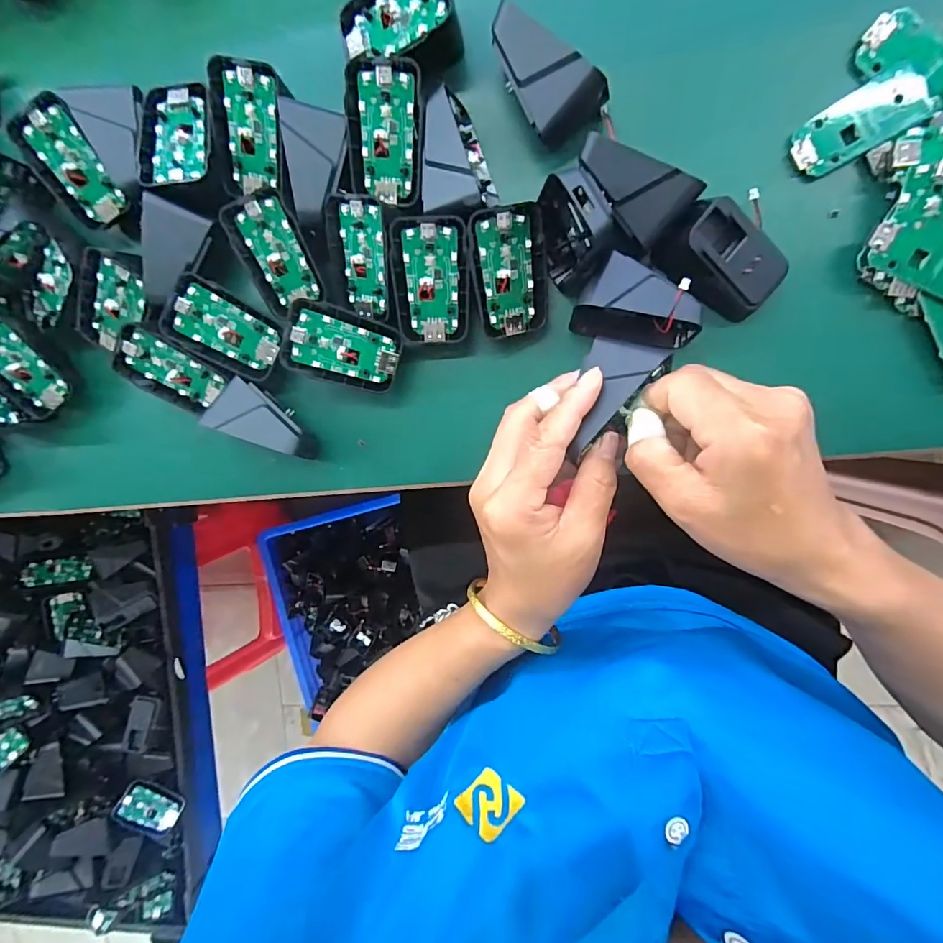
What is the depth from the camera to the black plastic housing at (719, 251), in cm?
27.5
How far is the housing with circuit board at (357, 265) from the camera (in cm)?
30.8
